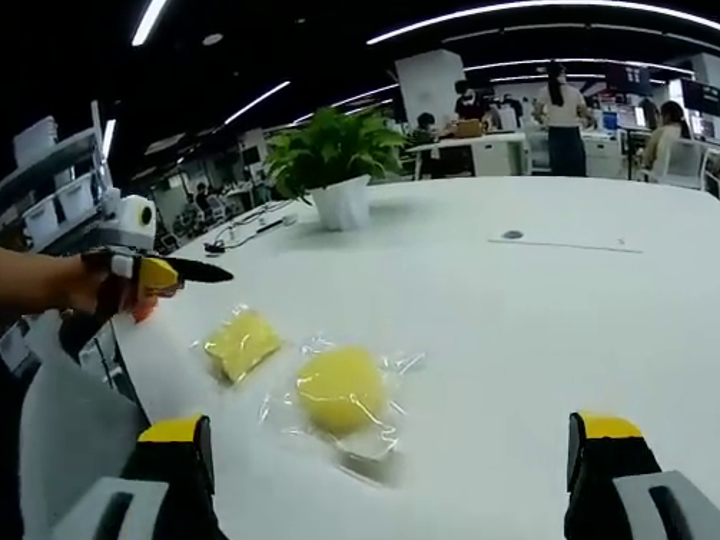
| the potted plant seen at (x=342, y=205)-the round block seen at (x=337, y=384) closer to camera | the round block |
| camera depth of the flat square block seen at (x=242, y=340) | 35.5 centimetres |
| direct distance the flat square block seen at (x=242, y=340)–the white table seen at (x=576, y=320) | 39.8 centimetres |
| lens-to-white table seen at (x=576, y=320) distance | 26.9 centimetres |
